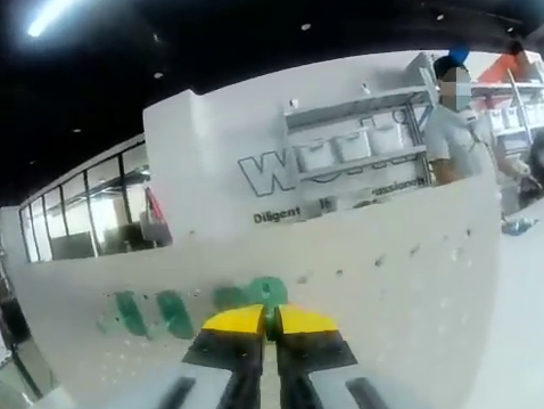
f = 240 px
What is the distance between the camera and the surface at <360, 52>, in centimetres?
Around 241 cm.
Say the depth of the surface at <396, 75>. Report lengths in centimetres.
Around 237 cm.
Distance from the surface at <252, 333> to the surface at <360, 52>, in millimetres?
Around 3212 mm.
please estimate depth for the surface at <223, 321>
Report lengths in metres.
Around 0.09 m.
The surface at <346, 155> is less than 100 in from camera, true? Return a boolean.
True
